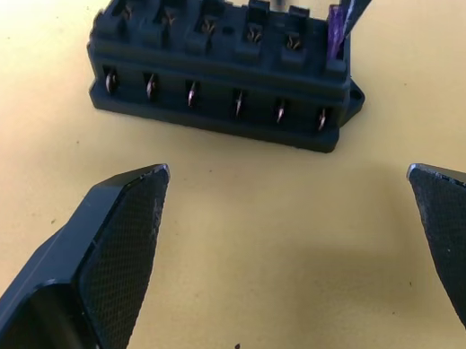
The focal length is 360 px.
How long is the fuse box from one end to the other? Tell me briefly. 9.7 centimetres end to end.
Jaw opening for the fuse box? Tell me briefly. Looks like 4.6 centimetres.
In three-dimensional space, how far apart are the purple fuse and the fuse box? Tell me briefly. Estimated: 3.9 centimetres.
